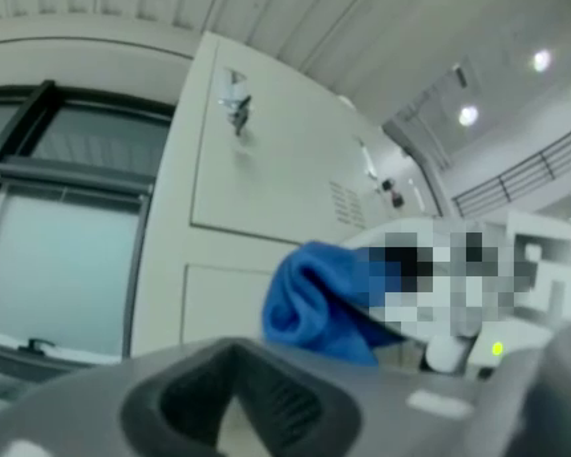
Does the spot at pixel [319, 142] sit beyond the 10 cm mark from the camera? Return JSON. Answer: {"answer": true}
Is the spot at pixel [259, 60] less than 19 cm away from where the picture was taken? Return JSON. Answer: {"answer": false}
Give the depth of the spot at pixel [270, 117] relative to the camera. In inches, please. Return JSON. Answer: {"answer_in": 10.4}
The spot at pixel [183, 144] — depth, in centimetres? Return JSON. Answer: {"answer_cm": 16.3}
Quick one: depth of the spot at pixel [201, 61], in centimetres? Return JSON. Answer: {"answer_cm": 23.8}
